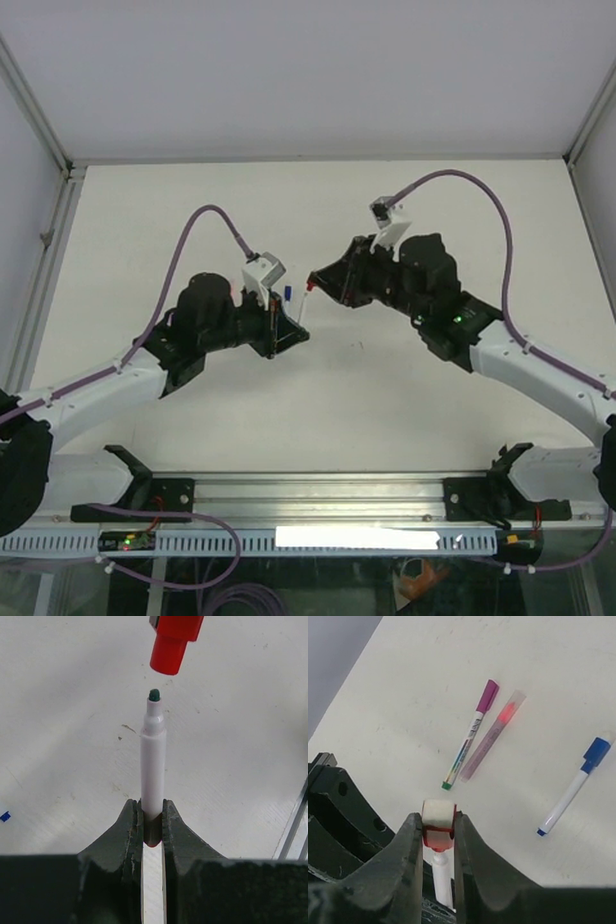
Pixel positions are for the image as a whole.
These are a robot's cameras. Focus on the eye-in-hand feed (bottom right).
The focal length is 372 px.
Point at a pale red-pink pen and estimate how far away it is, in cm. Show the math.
Pixel: (492, 735)
Endpoints: (461, 779), (521, 693)
Span in pixels = √((521 − 461)² + (779 − 693)²) = 105 px
Physical span ≈ 11.6 cm
Distance = focal length × physical span / span in pixels = 372 × 11.6 / 105 = 41.1 cm
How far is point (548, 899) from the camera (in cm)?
3.4
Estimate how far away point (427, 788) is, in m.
0.455
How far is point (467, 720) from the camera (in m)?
0.451
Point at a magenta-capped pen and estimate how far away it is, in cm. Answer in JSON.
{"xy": [467, 739], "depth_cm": 43.1}
